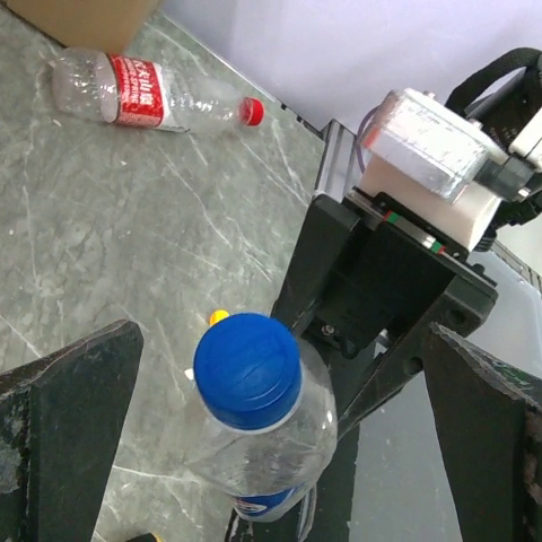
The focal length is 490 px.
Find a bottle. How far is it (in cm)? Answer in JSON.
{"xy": [119, 89], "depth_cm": 45.4}
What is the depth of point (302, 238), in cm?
22.5
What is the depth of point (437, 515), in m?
0.516
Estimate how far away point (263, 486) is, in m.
0.173
